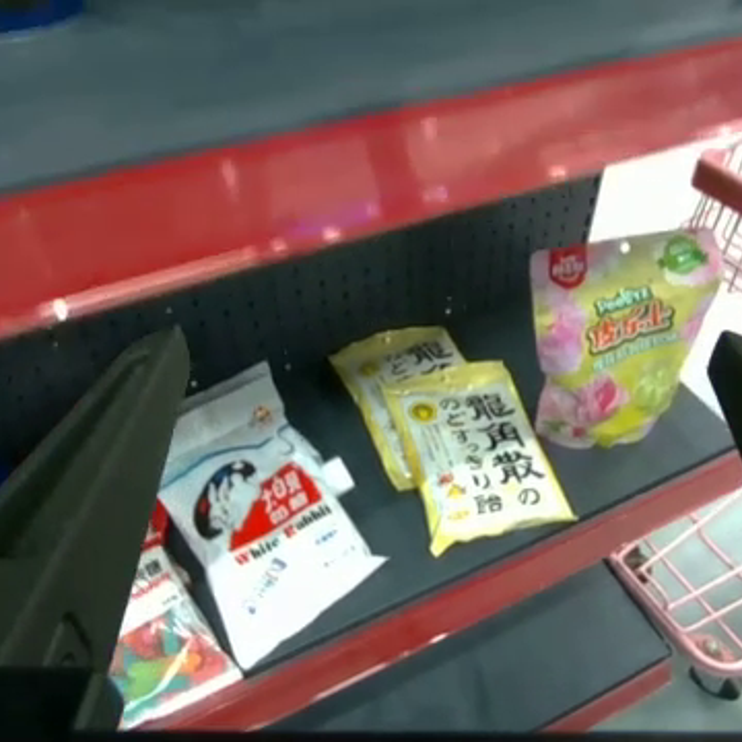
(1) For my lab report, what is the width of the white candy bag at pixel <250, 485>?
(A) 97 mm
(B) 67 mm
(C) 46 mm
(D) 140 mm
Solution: D
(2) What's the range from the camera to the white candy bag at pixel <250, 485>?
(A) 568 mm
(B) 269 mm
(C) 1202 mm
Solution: A
